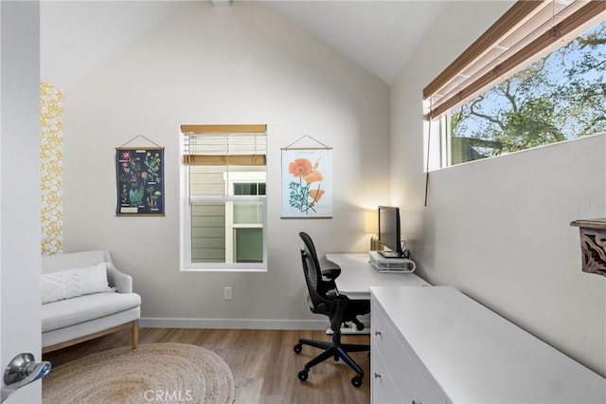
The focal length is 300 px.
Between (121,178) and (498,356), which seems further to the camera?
(121,178)

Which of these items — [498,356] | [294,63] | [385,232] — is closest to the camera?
[498,356]

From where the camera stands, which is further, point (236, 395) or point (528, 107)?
point (236, 395)

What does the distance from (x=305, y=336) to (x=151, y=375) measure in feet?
4.32

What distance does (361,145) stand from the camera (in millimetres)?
3053

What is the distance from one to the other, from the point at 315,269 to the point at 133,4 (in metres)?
2.88

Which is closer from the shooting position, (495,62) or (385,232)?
(495,62)

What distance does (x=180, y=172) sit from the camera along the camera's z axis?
307cm

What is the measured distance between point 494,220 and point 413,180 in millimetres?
1066

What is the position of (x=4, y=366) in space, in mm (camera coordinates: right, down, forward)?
(-608, 334, 604)

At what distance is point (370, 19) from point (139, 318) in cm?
331

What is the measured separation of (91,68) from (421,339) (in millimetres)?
3749

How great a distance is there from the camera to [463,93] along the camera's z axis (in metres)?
1.66

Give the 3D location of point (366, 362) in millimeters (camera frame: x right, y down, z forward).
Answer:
(507, 1274, 2359)

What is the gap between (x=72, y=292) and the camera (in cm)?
252

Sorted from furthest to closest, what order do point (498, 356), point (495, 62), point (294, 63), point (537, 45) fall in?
point (294, 63), point (495, 62), point (537, 45), point (498, 356)

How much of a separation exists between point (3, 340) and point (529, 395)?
1.19m

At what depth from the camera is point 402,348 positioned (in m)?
1.09

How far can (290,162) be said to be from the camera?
9.97 feet

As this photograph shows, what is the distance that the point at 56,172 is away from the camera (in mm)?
3008

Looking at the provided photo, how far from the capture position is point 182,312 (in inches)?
120

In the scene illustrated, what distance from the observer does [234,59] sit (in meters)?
3.05

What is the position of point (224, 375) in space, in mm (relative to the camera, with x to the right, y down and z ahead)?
(-583, 1290, 2219)
